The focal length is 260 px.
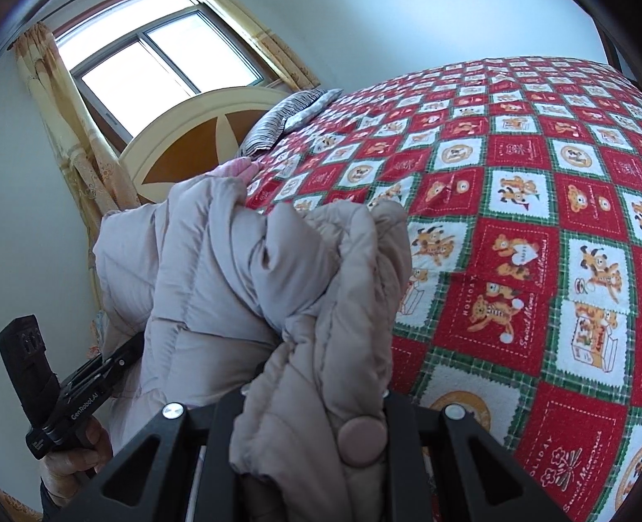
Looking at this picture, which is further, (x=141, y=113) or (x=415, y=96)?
(x=141, y=113)

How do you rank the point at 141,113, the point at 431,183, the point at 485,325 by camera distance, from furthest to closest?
the point at 141,113, the point at 431,183, the point at 485,325

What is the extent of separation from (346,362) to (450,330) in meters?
0.149

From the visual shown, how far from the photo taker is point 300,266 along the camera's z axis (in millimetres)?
101

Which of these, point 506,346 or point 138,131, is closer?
point 506,346

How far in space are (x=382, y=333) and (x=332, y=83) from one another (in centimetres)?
240.3

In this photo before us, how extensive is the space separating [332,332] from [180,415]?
0.059 m

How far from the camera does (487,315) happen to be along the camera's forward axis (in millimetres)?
171

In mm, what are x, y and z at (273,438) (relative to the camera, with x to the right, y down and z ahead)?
(-12, 47, 55)

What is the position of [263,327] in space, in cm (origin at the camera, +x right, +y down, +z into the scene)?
(-2.8, 3.2, 12.0)

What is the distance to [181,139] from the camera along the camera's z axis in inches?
43.52

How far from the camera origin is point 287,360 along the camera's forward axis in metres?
0.083

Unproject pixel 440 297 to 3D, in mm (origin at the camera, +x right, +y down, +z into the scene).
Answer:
(107, 31, 209)

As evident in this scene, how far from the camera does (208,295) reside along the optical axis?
117 millimetres

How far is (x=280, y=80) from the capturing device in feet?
4.983

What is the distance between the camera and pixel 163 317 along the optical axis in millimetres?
125

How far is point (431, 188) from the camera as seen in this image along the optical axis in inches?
12.39

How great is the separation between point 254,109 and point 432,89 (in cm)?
116.5

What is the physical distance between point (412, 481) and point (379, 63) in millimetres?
2353

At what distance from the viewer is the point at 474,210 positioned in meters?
0.246

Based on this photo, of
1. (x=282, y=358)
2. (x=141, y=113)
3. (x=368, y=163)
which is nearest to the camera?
(x=282, y=358)

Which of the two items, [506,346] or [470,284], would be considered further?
[470,284]
